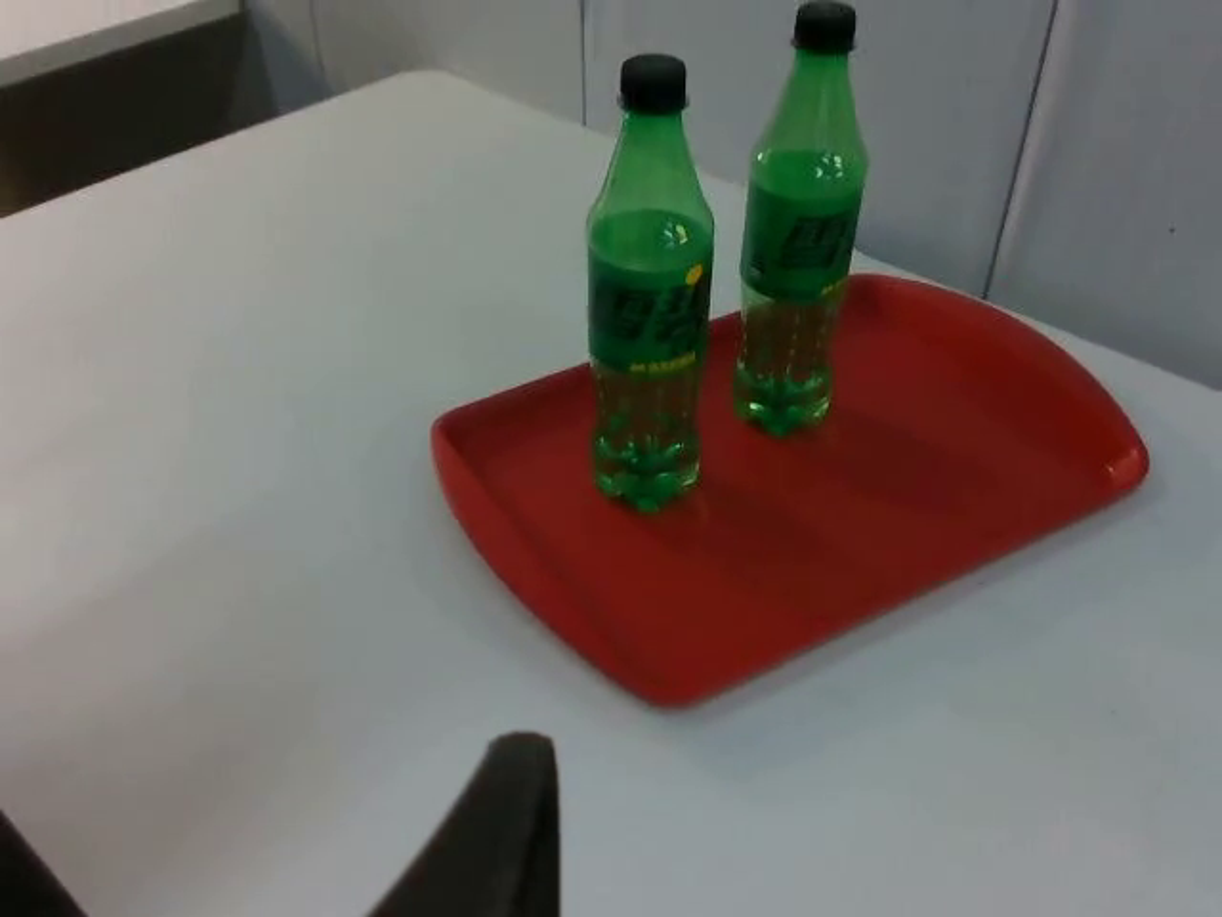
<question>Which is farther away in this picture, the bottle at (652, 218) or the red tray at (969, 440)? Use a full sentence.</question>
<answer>Of the pair the bottle at (652, 218) and the red tray at (969, 440), the one farther out is the red tray.</answer>
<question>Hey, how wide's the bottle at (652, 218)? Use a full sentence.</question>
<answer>To grasp the bottle at (652, 218), the gripper must open about 5.7 centimeters.</answer>
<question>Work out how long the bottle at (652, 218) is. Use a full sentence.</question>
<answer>The true length of the bottle at (652, 218), not its pixel size, is 23.9 centimeters.</answer>
